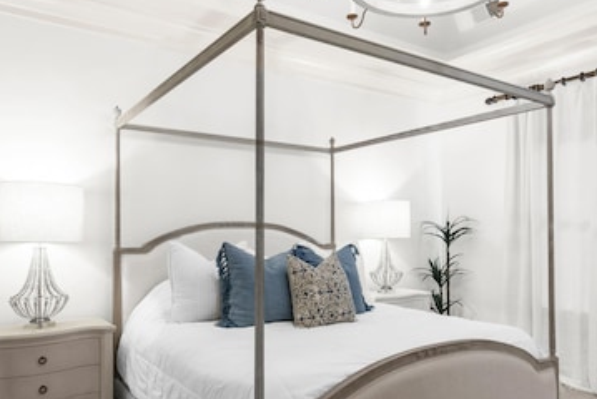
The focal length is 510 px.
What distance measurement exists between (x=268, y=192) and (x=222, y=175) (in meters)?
0.40

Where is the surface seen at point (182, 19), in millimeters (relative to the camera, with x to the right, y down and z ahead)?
(-727, -1123, 3240)

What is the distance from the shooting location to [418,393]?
6.08 ft

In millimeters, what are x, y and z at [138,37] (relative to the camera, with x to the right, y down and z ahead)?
(-997, -1007, 3234)

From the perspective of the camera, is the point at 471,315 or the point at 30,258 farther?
the point at 471,315

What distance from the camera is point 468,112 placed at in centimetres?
467

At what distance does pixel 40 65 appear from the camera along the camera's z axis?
2941mm

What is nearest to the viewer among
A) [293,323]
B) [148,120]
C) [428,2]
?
[428,2]

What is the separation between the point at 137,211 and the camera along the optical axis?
320 centimetres

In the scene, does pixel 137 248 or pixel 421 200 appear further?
pixel 421 200

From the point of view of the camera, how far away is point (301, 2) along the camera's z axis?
3.66 m

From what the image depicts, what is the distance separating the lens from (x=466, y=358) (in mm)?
2038

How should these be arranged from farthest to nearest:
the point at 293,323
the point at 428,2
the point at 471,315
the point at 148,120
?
the point at 471,315, the point at 148,120, the point at 293,323, the point at 428,2

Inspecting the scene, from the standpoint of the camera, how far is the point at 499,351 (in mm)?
2191

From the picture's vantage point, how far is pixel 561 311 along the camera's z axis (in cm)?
374

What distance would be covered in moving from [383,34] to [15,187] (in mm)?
2945

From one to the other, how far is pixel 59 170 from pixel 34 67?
590 mm

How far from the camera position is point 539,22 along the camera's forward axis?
380cm

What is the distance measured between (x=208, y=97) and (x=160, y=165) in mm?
599

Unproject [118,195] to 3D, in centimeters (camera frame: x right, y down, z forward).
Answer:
(-108, -2, 308)

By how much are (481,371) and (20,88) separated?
279 cm

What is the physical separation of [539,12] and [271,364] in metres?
3.36

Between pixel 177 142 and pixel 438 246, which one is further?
pixel 438 246
